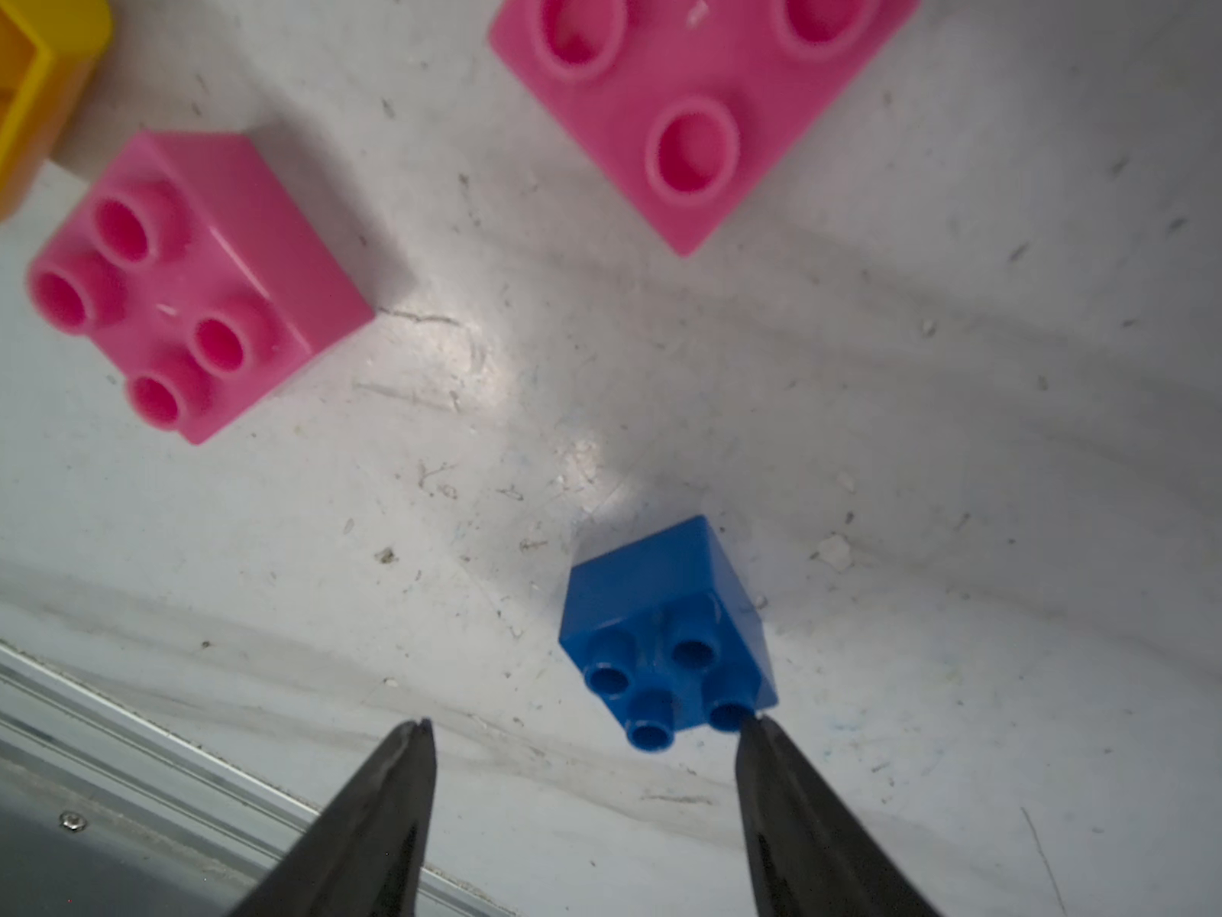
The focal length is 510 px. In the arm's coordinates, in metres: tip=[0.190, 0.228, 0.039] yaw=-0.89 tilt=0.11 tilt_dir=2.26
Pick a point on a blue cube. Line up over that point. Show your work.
Blue cube: pixel (666, 626)
Spot straight below the gripper: (598, 634)
Error right in the image ≈ 0.013 m
Error up in the image ≈ 0.026 m
Image right, in the arm's axes = (cos(yaw), sin(yaw)) = (cos(-0.89), sin(-0.89)) = (0.629, -0.777)
Image up, in the arm's axes = (-sin(yaw), cos(yaw)) = (0.777, 0.629)
Move = error right * image right + error up * image up = 0.013 * (0.629, -0.777) + 0.026 * (0.777, 0.629) = (0.028, 0.006) m
Goal = tip + move = (0.190, 0.228) + (0.028, 0.006) = (0.218, 0.234) m
Length of the move = sqrt(0.028^2 + 0.006^2) = 0.029 m
Lined up before the move (within 0.02 m)? 0.029 >= 0.02, so no
